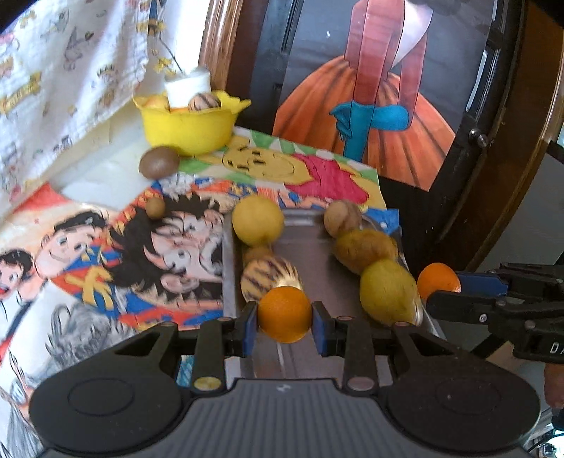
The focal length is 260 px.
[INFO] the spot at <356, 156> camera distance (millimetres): 798
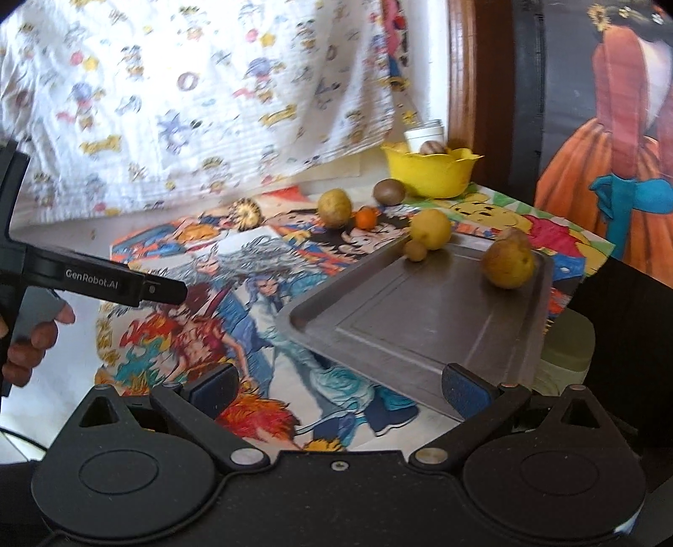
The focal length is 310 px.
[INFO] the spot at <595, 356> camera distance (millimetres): 703
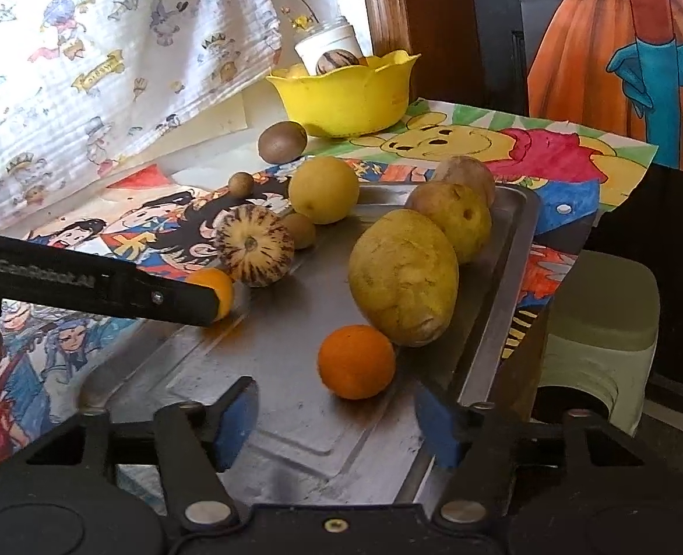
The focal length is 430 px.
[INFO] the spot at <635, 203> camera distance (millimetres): 661
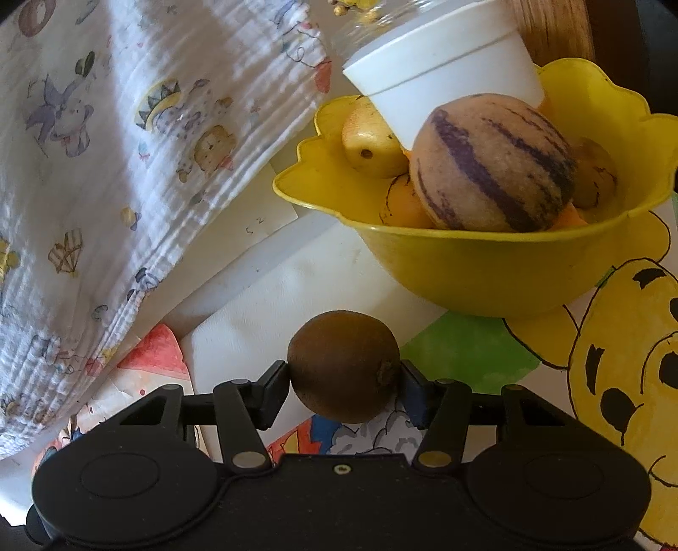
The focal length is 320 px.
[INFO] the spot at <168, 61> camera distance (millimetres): 127
